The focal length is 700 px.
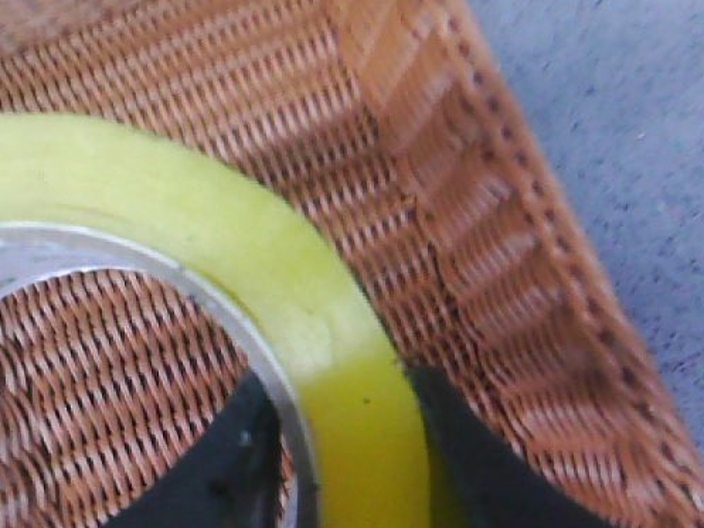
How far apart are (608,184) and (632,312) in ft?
0.177

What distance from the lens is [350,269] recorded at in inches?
11.08

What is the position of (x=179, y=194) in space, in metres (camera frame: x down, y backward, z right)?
(-0.010, -0.095, -0.024)

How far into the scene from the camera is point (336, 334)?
0.096 m

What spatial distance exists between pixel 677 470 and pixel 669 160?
14.1cm

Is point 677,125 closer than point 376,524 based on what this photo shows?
No

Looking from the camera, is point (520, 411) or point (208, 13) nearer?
point (520, 411)

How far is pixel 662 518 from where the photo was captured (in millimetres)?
216

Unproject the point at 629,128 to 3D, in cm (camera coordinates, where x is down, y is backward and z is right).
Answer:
(-5.8, -29.9, 11.8)

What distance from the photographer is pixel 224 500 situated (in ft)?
0.241

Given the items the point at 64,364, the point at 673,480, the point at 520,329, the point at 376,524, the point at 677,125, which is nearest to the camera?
the point at 376,524

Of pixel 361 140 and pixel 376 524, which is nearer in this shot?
pixel 376 524

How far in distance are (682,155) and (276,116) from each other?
0.170m

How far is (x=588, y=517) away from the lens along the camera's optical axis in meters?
0.071

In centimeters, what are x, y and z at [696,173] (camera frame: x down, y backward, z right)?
(-3.8, -29.4, 14.3)

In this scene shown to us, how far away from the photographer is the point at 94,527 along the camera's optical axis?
255 millimetres

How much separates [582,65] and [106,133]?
25.9 centimetres

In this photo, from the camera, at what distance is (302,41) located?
300mm

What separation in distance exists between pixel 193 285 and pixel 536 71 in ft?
0.823

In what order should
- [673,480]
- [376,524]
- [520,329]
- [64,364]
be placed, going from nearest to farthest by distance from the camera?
[376,524] → [673,480] → [520,329] → [64,364]

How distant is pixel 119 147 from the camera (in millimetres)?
95

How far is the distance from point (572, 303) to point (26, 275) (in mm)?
162

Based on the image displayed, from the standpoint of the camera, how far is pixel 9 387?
26.9 cm
